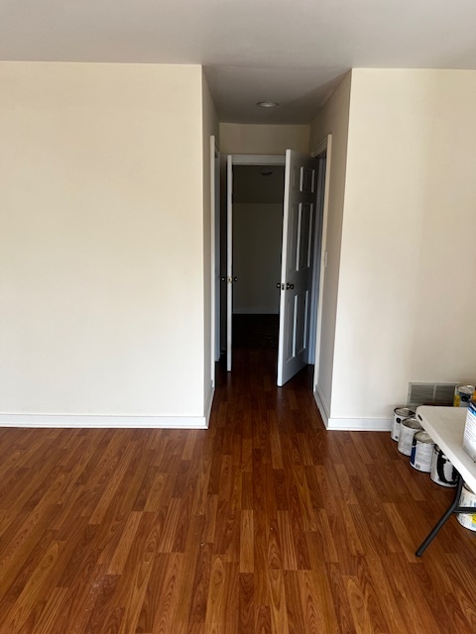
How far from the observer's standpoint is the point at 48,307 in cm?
290

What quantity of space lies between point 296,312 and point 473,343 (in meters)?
1.48

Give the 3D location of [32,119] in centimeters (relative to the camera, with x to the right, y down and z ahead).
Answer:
(-128, -123, 265)

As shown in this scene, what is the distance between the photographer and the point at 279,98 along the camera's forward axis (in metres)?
3.27

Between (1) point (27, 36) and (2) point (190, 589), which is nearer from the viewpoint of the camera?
(2) point (190, 589)

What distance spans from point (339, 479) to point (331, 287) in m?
1.34

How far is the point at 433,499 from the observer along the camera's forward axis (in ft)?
7.66

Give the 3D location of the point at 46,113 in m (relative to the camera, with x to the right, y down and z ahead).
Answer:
(-1.19, -1.26, 2.64)

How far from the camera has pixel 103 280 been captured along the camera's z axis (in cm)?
286

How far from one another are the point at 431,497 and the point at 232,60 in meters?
2.73

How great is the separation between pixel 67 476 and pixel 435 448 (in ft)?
7.12

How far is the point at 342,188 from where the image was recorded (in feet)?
9.28

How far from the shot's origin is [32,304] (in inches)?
114

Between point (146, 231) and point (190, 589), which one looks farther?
point (146, 231)

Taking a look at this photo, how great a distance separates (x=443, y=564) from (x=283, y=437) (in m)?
1.27

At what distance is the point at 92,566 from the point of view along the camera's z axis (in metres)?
1.87

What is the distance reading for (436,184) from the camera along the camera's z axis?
2715 millimetres

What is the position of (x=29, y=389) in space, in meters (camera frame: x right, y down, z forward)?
(-1.48, 0.52, 3.03)

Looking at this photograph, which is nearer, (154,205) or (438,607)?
(438,607)

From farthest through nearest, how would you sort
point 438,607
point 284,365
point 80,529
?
point 284,365
point 80,529
point 438,607

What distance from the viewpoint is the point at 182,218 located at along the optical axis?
2771 millimetres

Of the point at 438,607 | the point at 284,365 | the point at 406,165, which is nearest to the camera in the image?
the point at 438,607

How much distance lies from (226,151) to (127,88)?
1688 millimetres
